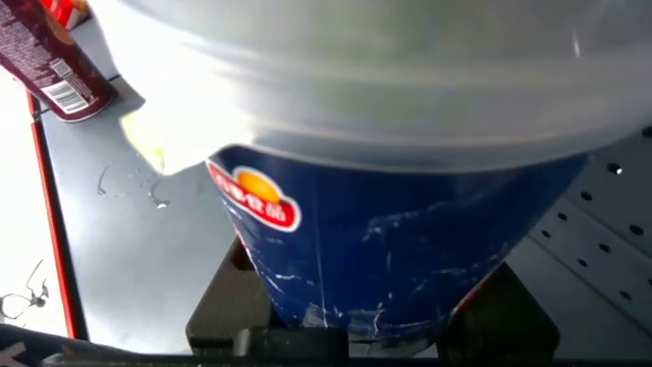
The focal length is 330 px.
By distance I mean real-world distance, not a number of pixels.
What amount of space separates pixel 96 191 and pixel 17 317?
0.374ft

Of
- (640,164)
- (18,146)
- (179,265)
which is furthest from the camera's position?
(18,146)

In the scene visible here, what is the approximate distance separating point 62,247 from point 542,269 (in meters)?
0.371

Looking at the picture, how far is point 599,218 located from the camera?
0.545 ft

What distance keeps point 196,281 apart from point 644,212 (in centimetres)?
26.6

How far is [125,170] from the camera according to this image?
1.046ft

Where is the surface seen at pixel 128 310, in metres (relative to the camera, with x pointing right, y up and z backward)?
(-0.145, -0.095, -0.242)

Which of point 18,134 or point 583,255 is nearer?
point 583,255

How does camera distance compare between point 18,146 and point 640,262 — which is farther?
point 18,146

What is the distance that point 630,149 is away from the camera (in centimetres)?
13.8

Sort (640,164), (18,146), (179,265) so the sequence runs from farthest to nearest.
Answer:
(18,146) → (179,265) → (640,164)

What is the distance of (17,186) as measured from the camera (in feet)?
1.075

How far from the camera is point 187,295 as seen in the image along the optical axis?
0.790 ft

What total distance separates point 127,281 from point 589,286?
318 millimetres

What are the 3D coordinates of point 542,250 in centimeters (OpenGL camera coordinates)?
(14.1, -4.4, -21.3)

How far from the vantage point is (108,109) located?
0.377m

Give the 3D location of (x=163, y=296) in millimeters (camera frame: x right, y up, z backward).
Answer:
(-120, -85, -243)

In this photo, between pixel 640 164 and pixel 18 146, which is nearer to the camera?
pixel 640 164

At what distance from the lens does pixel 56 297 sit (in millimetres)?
254

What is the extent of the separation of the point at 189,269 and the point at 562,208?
25.1cm

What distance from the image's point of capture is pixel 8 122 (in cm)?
38.4

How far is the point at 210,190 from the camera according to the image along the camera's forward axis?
287mm

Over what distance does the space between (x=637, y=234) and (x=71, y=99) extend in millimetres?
478
